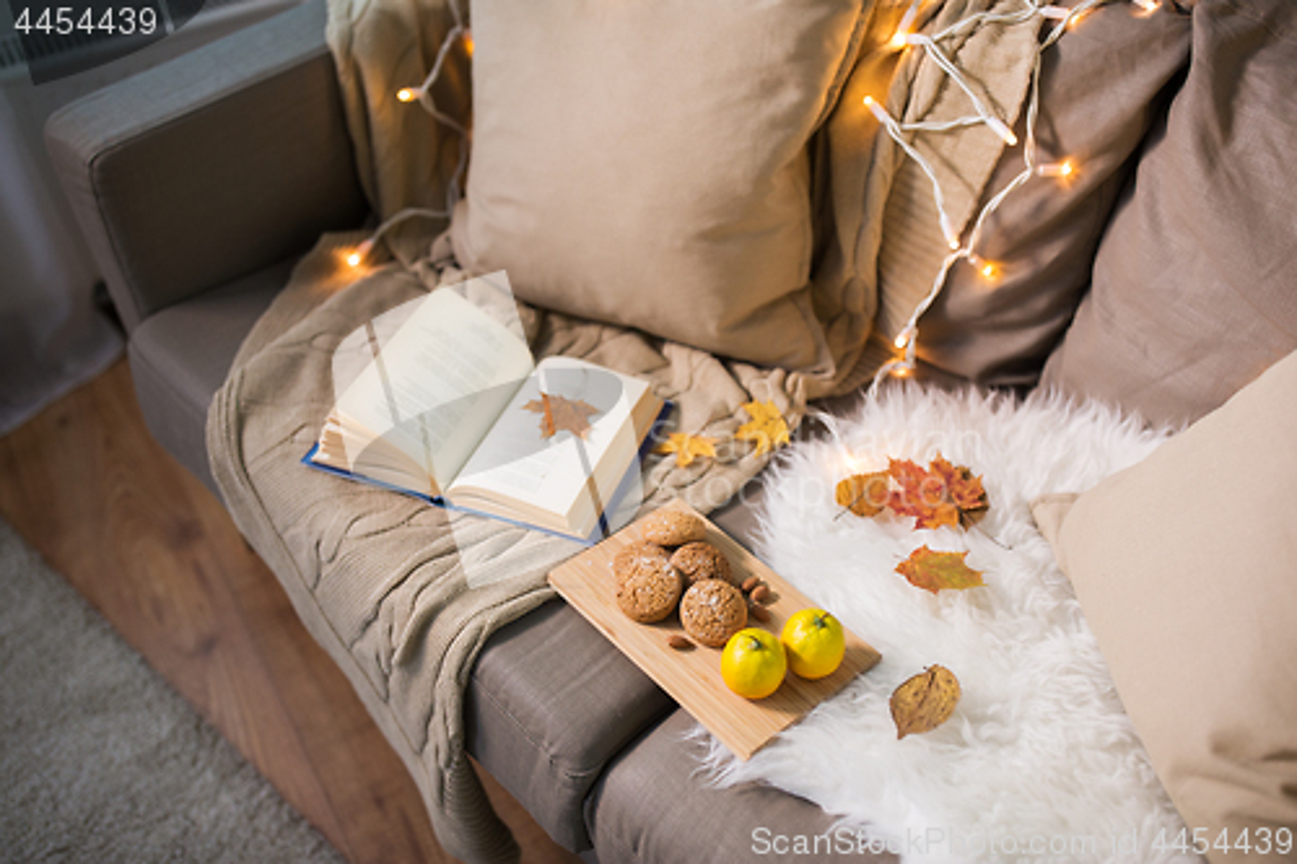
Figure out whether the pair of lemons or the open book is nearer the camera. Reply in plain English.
Looks like the pair of lemons.

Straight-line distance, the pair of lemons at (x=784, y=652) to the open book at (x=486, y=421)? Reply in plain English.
It's about 14.4 inches.

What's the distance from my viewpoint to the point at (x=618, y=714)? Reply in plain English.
Maybe 35.6 inches.

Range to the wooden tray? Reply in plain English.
It's roughly 35.6 inches from the lens.

